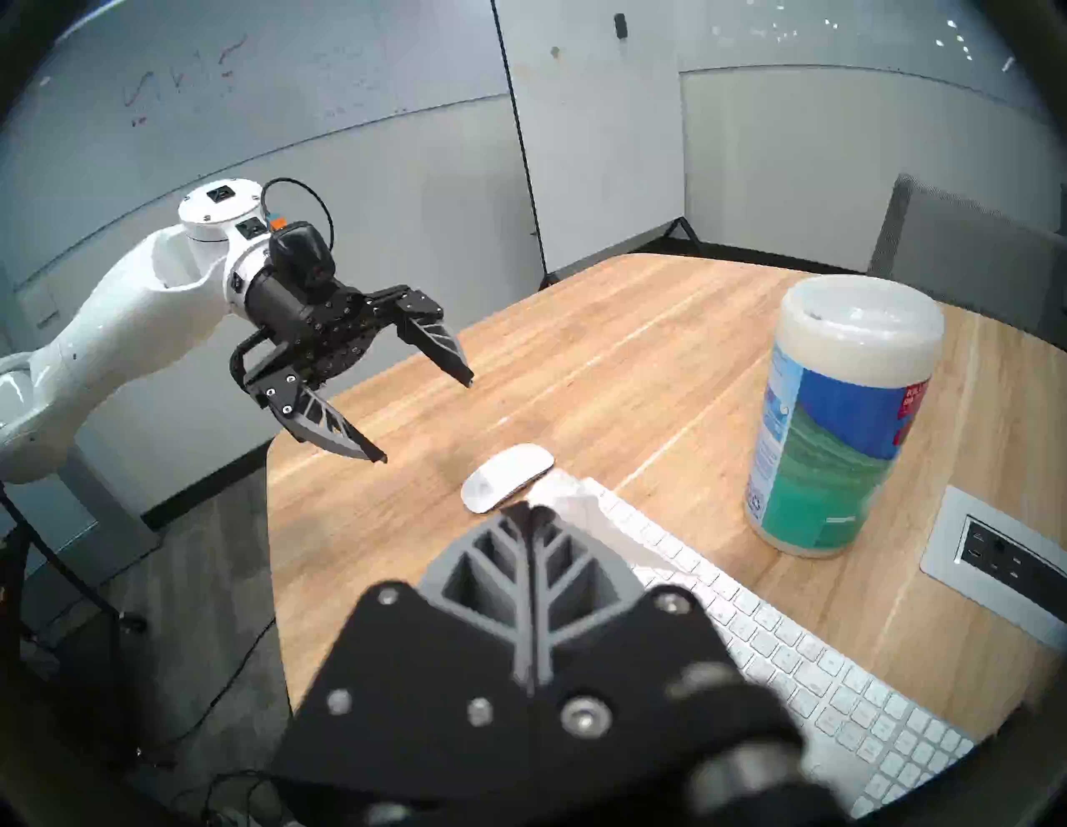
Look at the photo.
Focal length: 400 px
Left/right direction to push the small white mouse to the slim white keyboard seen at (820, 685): right.
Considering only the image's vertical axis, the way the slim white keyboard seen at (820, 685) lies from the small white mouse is down.
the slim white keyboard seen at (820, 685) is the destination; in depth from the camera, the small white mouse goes closer
